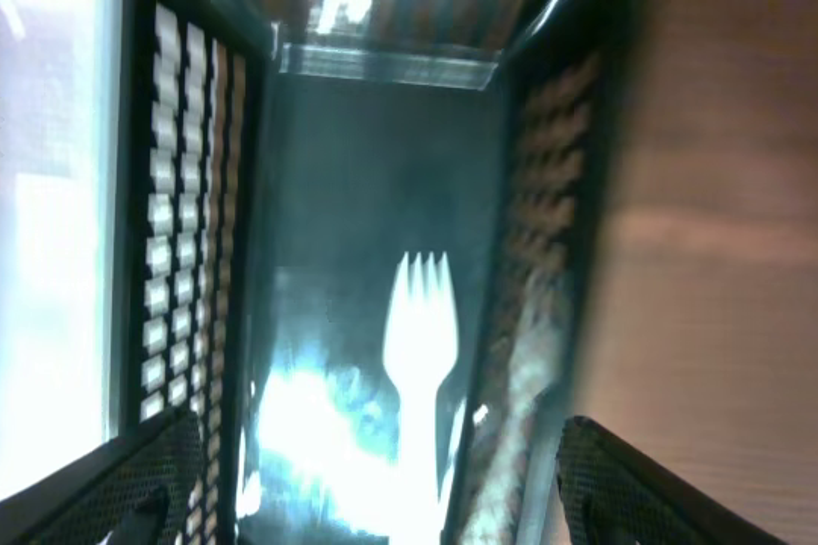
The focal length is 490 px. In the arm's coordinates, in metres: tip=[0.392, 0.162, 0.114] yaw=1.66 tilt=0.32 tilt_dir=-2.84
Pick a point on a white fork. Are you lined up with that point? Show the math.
White fork: pixel (421, 323)
Going straight down, the gripper lands at: (396, 318)
Error right in the image: about 0.011 m
Error up in the image: about -0.002 m
Image right, in the arm's axes = (cos(yaw), sin(yaw)) = (cos(1.66), sin(1.66)) = (-0.089, 0.996)
Image up, in the arm's axes = (-sin(yaw), cos(yaw)) = (-0.996, -0.089)
Move = error right * image right + error up * image up = 0.011 * (-0.089, 0.996) + (-0.002) * (-0.996, -0.089) = (0.001, 0.011) m
Target = tip + move = (0.392, 0.162) + (0.001, 0.011) = (0.393, 0.173) m
Length of the move = sqrt(0.001^2 + 0.011^2) = 0.011 m
Lined up (within 0.02 m)? 0.011 < 0.02, so yes
